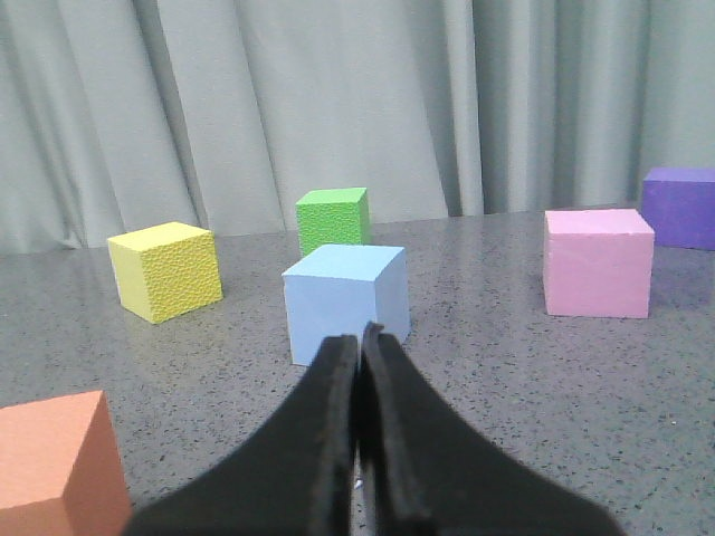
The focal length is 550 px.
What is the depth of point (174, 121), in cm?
62.7
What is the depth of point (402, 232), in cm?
60.5
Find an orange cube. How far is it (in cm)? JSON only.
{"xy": [63, 488], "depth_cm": 16.1}
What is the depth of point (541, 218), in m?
0.61
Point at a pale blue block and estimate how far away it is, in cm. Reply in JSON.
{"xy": [341, 287], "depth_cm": 31.5}
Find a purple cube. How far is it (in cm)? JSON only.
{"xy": [678, 194], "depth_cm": 47.6}
